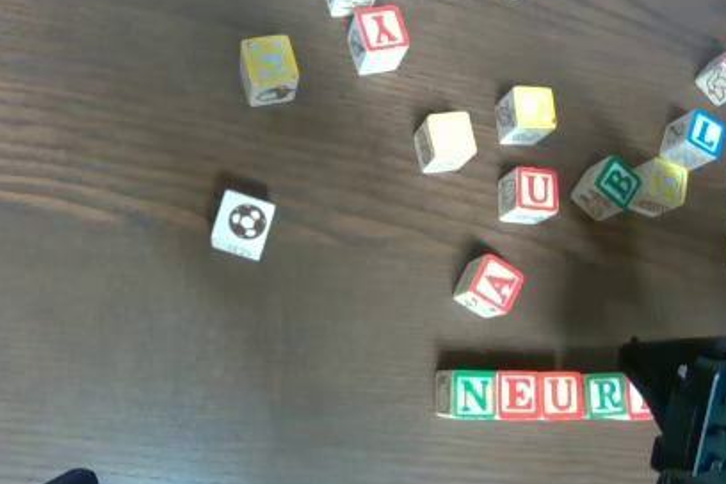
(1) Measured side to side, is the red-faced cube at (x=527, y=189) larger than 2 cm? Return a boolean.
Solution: True
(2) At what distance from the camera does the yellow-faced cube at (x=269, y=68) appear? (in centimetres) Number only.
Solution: 35.6
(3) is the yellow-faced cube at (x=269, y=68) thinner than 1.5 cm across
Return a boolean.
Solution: False
